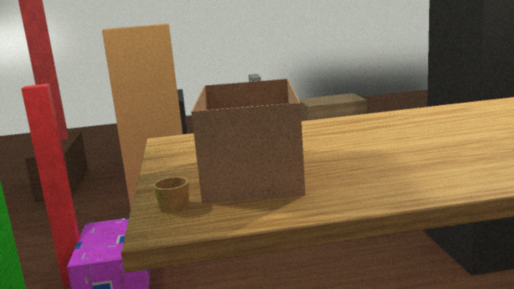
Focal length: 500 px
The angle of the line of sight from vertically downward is 74 deg.
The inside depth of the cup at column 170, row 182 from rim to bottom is 3 cm.
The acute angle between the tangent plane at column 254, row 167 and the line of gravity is 0 deg.
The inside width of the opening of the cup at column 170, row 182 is 4 cm.
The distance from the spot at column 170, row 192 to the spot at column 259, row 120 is 16 cm.
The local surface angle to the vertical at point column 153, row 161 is 90 deg.
